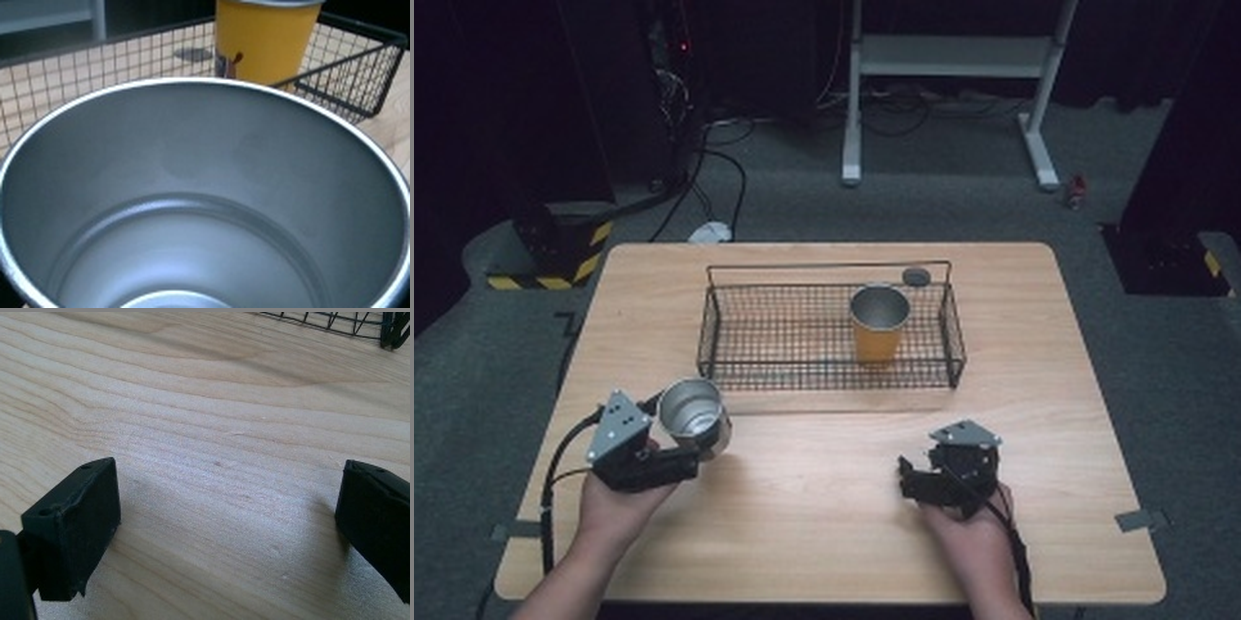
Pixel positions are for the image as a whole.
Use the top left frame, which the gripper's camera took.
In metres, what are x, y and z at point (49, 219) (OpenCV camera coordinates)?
(-0.034, 0.014, 0.086)

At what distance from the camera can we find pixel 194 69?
50.1 cm

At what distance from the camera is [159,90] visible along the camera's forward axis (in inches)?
3.80

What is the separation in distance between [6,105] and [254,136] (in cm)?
35.3

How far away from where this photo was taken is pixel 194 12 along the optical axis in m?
2.570

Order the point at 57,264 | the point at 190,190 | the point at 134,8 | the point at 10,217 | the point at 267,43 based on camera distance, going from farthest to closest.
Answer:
the point at 134,8
the point at 267,43
the point at 190,190
the point at 57,264
the point at 10,217

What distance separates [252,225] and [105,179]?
42 mm

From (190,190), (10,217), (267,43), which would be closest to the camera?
(10,217)

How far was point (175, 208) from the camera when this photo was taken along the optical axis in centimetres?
11.7

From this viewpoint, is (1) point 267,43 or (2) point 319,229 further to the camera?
(1) point 267,43

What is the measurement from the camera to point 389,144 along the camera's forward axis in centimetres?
39.4

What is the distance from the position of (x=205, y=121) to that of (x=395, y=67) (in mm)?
355

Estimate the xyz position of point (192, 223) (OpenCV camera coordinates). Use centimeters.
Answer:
(-0.4, 2.0, 12.0)

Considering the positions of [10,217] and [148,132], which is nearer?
[10,217]

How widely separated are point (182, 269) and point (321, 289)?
0.153 feet

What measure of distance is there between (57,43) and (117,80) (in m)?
1.947

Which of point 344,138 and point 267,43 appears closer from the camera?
point 344,138

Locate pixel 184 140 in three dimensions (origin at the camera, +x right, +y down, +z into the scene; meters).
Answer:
(-0.005, -0.003, 0.104)

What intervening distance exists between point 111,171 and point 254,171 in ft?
0.114

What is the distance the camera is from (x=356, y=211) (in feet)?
0.285

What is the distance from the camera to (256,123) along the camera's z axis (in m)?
0.100

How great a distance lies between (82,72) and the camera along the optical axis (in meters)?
0.465

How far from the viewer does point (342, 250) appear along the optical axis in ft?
0.298
